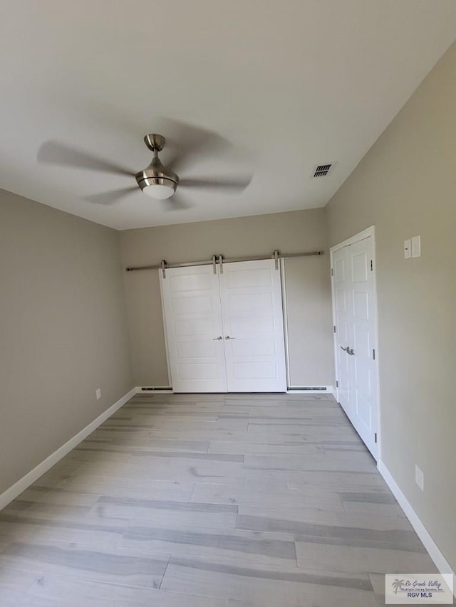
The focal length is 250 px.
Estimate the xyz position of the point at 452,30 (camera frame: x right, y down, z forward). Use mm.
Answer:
(906, -1099, 1026)

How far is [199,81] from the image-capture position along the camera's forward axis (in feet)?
3.97

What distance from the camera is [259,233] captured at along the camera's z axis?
358 cm

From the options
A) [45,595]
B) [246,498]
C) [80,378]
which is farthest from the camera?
[80,378]

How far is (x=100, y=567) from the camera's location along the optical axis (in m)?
1.52

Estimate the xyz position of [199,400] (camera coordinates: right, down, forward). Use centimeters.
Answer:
(-41, 140, 369)

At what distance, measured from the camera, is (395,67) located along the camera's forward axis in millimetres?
1191

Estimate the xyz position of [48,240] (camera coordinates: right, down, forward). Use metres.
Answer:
(-1.86, -0.65, 2.64)

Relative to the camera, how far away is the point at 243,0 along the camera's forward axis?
88 centimetres

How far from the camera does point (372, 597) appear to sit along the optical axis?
1.29 meters

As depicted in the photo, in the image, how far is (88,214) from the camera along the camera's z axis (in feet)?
10.0

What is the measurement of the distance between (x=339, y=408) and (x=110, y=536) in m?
2.63

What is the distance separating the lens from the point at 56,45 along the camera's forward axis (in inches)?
39.5

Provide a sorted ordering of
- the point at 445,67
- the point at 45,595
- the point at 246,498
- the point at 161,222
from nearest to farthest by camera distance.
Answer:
the point at 445,67, the point at 45,595, the point at 246,498, the point at 161,222

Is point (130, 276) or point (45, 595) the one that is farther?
point (130, 276)

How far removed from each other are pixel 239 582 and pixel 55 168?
2.94 m

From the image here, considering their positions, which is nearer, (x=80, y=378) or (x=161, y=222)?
(x=80, y=378)

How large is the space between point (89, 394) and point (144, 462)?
1159mm

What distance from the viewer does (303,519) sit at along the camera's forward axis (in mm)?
1743

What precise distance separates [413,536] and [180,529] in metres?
1.47

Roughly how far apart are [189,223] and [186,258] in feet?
1.69

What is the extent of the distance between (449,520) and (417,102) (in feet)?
7.16

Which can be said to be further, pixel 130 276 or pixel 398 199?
pixel 130 276
